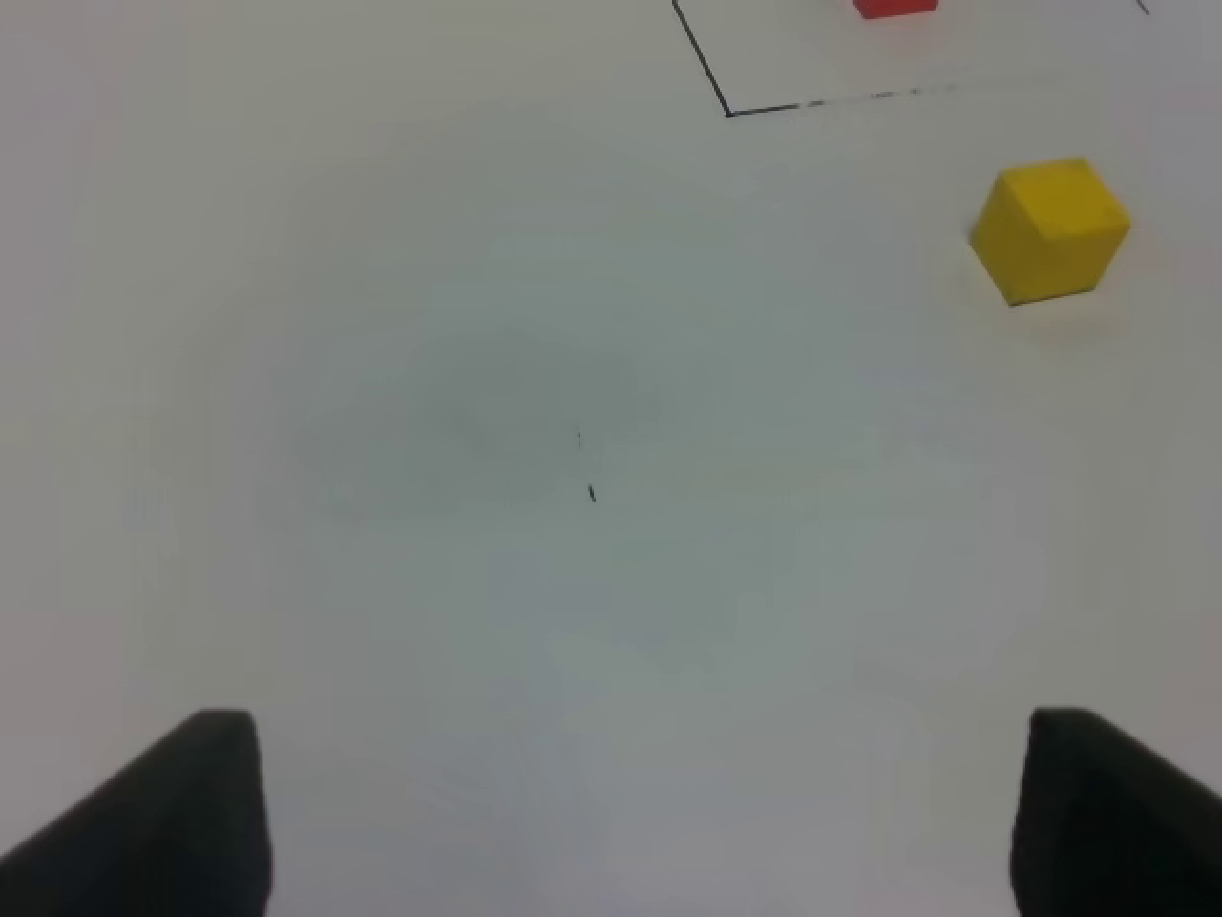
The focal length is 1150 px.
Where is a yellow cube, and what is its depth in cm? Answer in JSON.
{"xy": [1051, 230], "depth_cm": 44.4}
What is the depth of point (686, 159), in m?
0.51
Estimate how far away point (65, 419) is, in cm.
41.4
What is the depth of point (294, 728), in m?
0.35
